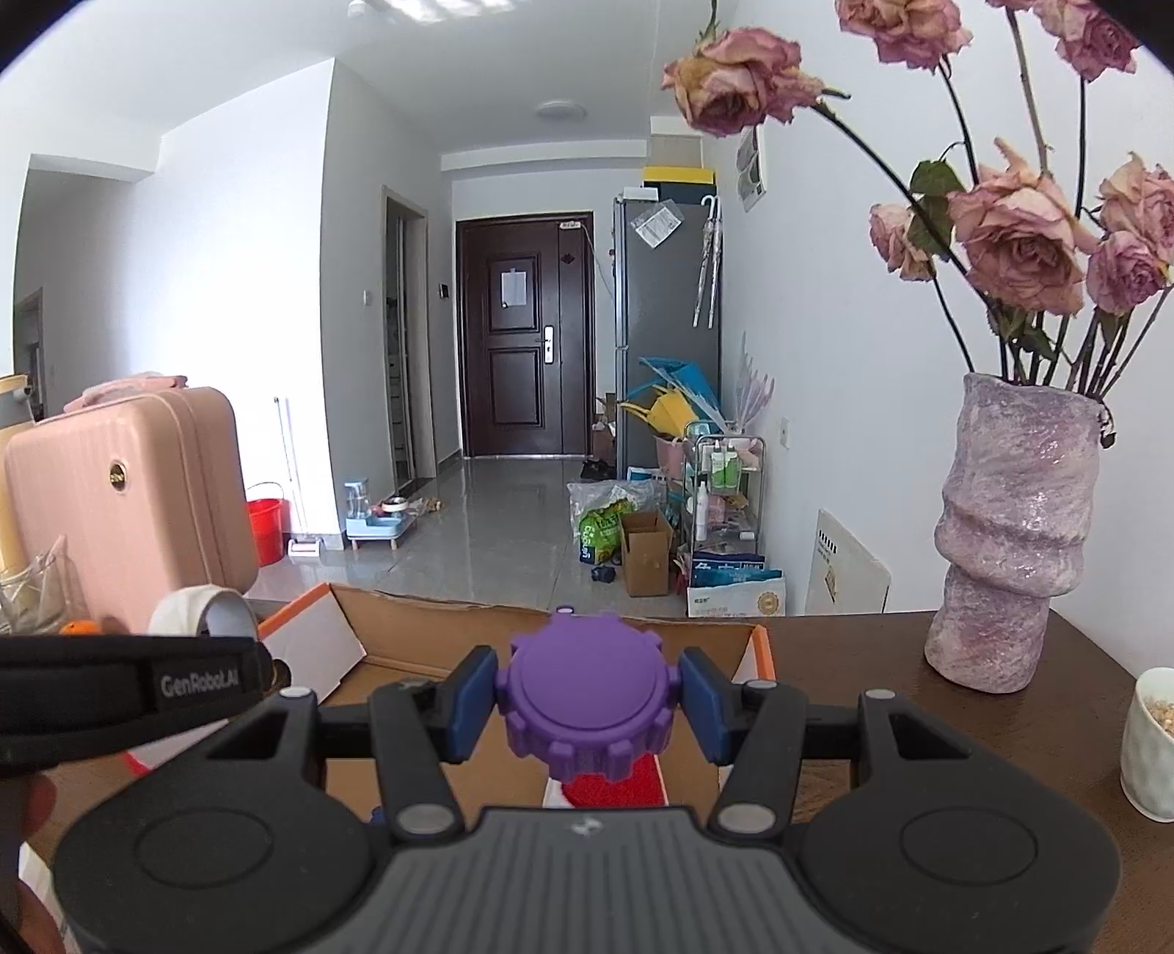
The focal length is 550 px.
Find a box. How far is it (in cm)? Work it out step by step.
Pixel: (646, 534)
Opposite edges: (622, 555), (669, 553)
Span in the image = sqrt((669 - 622)^2 + (555 - 553)^2) = 47 px
Actual span ≈ 18.6 cm
Depth = focal length * actual span / span in the image = 550 * 18.6 / 47 = 217.7 cm
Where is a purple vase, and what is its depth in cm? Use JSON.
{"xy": [1017, 518], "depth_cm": 28.9}
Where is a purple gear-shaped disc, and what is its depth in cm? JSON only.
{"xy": [588, 690], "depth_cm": 12.1}
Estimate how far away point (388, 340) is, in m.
3.293
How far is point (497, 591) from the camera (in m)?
2.303
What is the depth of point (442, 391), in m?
4.113
